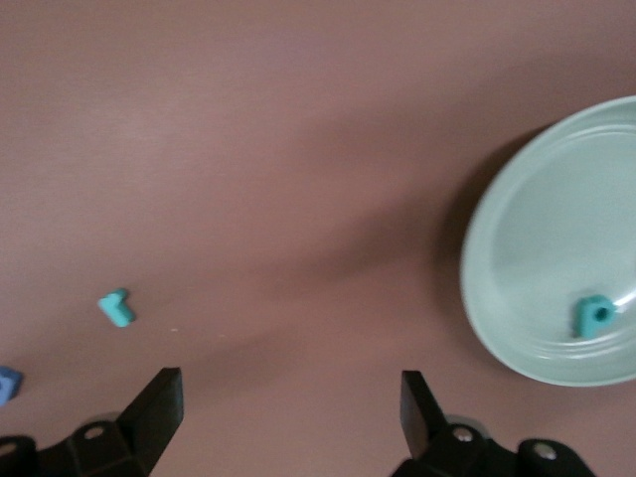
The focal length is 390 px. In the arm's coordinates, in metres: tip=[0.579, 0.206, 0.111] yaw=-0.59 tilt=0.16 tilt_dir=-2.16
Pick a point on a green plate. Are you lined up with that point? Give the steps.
Green plate: at (517, 297)
Spot straight below the gripper: (303, 279)
Offset right in the image ≈ 0.153 m
Offset up in the image ≈ -0.015 m
Image right, in the arm's axes = (cos(yaw), sin(yaw)) = (cos(-0.59), sin(-0.59)) = (0.831, -0.556)
Image up, in the arm's axes = (-sin(yaw), cos(yaw)) = (0.556, 0.831)
Move = offset right × image right + offset up × image up = 0.153 × (0.831, -0.556) + (-0.015) × (0.556, 0.831) = (0.119, -0.098) m
New position = tip + move = (0.579, 0.206) + (0.119, -0.098) = (0.698, 0.108) m
Length of the move = √(0.119² + (-0.098)²) = 0.154 m
Lined up (within 0.02 m)? 0.154 ≥ 0.02, so no
